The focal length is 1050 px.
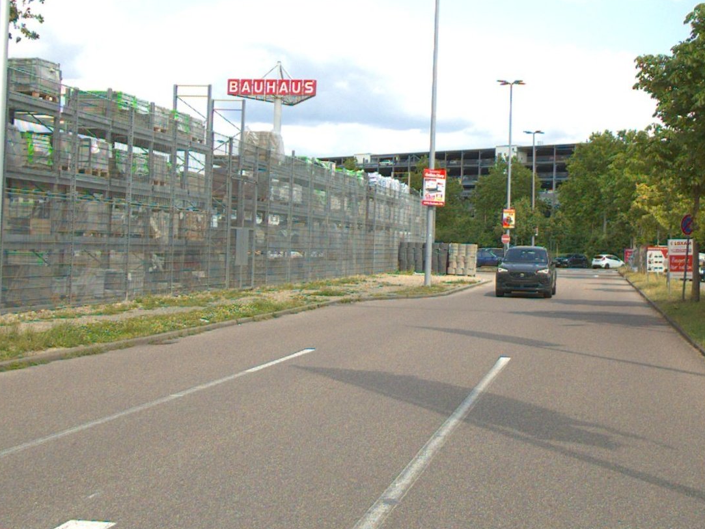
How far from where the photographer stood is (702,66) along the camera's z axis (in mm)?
20900

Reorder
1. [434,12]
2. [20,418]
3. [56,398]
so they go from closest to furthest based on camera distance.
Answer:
[20,418] < [56,398] < [434,12]

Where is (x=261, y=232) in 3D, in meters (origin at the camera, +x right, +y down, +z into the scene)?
(-2.80, -0.93, 32.37)

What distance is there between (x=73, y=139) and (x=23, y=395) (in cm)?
1089

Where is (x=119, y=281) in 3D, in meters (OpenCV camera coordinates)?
(-5.46, 0.37, 24.81)

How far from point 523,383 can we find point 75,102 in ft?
39.9

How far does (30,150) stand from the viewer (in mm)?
20428

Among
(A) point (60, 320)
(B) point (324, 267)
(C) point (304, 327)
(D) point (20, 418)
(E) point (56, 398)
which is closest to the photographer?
(D) point (20, 418)

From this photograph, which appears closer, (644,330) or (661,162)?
(644,330)

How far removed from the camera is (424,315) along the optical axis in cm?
2427

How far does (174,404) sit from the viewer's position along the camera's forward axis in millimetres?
10105

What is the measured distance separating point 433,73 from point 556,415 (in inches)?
1118

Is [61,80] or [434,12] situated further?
[434,12]

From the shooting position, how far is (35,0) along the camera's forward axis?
85.6 ft

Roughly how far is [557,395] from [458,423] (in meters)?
2.26

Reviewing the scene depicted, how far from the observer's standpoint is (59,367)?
13244mm

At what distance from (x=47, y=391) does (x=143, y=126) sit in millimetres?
14887

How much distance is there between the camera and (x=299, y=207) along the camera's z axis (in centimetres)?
3632

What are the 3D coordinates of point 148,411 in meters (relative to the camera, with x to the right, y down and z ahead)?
(-1.87, 1.28, 9.76)

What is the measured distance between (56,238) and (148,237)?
154 inches

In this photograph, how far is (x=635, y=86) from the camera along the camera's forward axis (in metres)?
22.1

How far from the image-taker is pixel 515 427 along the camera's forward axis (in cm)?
916

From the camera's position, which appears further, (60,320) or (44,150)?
(44,150)
